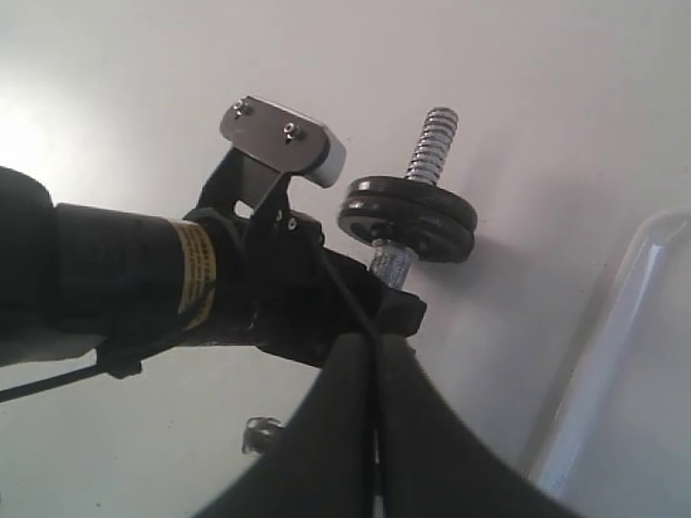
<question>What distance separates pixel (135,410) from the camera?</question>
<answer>Pixel (135,410) lies at roughly 49 cm from the camera.</answer>
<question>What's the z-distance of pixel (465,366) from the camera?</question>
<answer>The camera is separated from pixel (465,366) by 42 cm.</answer>
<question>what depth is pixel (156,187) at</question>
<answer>Pixel (156,187) is at a depth of 60 cm.</answer>
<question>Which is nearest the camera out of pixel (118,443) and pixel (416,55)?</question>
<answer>Looking at pixel (118,443) and pixel (416,55), what sits nearer the lens is pixel (118,443).</answer>
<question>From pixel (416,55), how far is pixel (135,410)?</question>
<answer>From pixel (416,55) to pixel (135,410) it is 39 cm.</answer>
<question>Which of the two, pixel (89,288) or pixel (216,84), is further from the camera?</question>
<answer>Between pixel (89,288) and pixel (216,84), the more distant from the lens is pixel (216,84).</answer>
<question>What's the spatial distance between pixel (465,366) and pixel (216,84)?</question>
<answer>The segment joining pixel (465,366) and pixel (216,84) has a length of 40 cm.</answer>
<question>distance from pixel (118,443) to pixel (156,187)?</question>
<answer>A string stretched from pixel (118,443) to pixel (156,187) would measure 24 cm.</answer>
